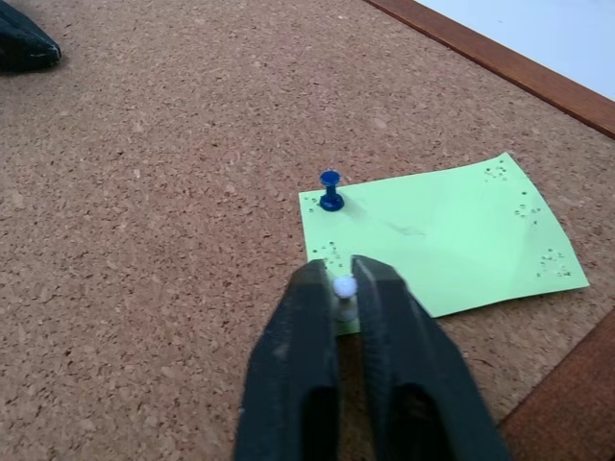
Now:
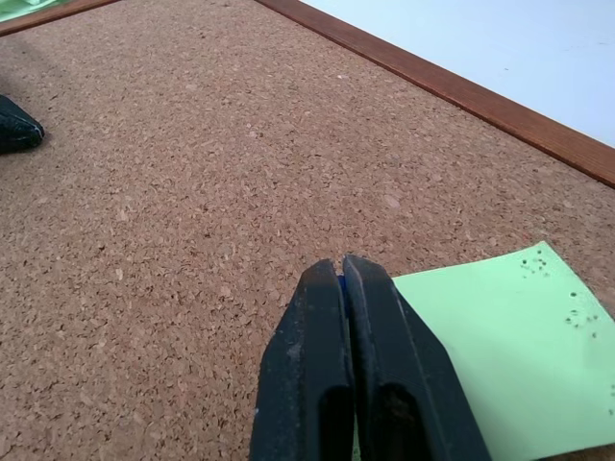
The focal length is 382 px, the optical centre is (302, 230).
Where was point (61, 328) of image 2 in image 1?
[88, 214]
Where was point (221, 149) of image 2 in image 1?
[228, 75]
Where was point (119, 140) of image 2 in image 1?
[132, 65]
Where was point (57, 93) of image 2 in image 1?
[71, 22]
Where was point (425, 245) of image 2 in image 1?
[406, 158]
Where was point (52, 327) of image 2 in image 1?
[79, 212]
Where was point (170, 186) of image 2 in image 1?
[181, 105]
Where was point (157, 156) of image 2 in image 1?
[168, 79]
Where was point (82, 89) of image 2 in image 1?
[95, 19]
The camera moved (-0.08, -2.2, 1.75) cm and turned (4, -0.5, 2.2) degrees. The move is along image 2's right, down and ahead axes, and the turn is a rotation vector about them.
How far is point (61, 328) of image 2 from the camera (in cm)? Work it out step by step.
In image 1: (88, 214)
Lens distortion: small
Corrected for the turn = (88, 214) rotated by (-4, 0.5, -2.2) degrees = (92, 249)
Disparity in y = 249 - 328 = -79 px
Pixels from centre = 249 - 230 = 19 px
Depth = (focal length * move down - pixels from centre * move ahead) / disparity = (382 * (-2.2) - 19 * 1.75) / (-79) = (-840.4 - 33.25) / (-79) = -873.65 / (-79) = 11.1 cm
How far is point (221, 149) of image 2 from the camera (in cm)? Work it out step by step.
In image 1: (228, 75)
Lens distortion: small
Corrected for the turn = (228, 75) rotated by (-4, 0.5, -2.2) degrees = (228, 108)
Disparity in y = 108 - 149 = -41 px
Pixels from centre = 108 - 230 = -122 px
Depth = (focal length * move down - pixels from centre * move ahead) / disparity = (382 * (-2.2) - (-122) * 1.75) / (-41) = (-840.4 - (-213.5)) / (-41) = -626.9 / (-41) = 15.3 cm
